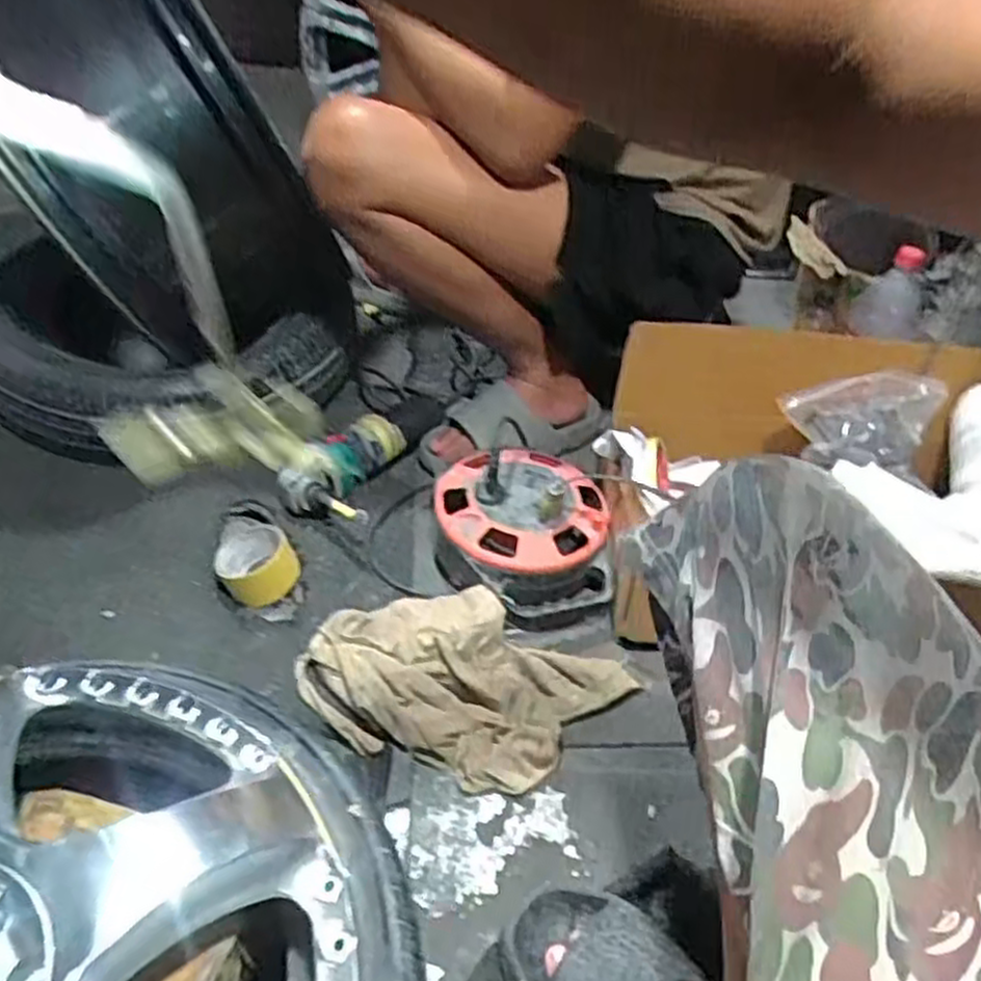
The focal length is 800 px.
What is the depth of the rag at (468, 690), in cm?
82.3
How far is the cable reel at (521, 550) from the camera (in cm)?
94.1
